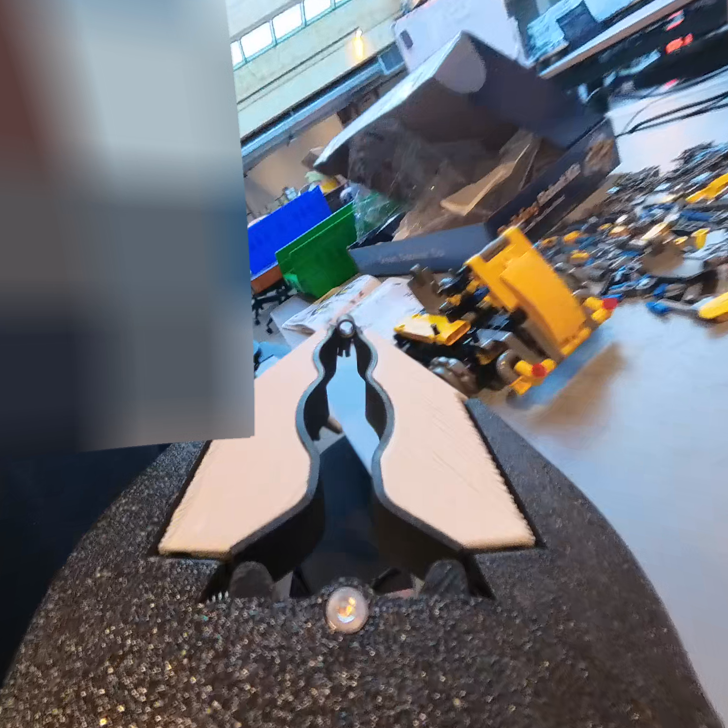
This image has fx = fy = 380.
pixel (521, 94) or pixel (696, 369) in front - Pixel (696, 369)
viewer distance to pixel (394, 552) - 75 millimetres
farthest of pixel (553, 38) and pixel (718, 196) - Pixel (553, 38)
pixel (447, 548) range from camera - 64 millimetres
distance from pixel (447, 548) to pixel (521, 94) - 468 millimetres
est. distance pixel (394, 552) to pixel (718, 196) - 370 millimetres
